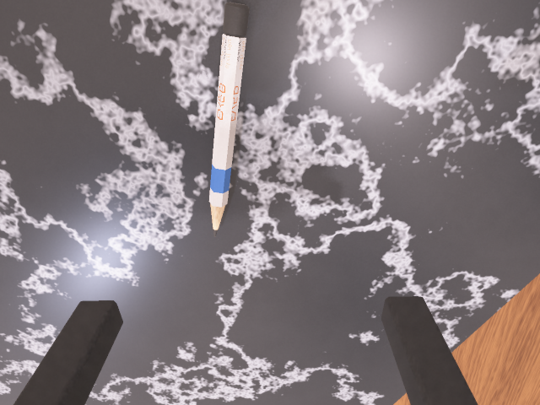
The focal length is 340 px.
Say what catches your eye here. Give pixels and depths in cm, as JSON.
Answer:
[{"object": "pencil", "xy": [227, 105], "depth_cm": 14.8}]

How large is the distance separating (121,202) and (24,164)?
0.051m

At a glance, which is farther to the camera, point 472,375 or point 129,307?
point 472,375

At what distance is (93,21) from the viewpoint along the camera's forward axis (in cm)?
14.0

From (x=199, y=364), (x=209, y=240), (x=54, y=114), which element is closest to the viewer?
(x=54, y=114)

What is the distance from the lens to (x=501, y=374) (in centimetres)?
25.7

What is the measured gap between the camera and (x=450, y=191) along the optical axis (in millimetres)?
178

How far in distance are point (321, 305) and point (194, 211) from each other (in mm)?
105

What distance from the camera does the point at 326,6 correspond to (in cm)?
13.6

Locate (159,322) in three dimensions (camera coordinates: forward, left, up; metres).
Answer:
(0.235, 0.076, -0.083)

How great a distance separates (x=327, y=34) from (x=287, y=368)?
0.229 metres

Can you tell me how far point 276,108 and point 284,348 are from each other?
175 millimetres

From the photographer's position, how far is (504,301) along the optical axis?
0.714ft

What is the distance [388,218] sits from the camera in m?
0.187

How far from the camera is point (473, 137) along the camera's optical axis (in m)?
0.163

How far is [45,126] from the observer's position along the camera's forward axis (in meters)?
0.164

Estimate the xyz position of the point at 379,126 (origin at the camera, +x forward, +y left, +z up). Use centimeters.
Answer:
(16.1, -5.2, 3.6)

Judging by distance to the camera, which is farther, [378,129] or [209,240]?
[209,240]
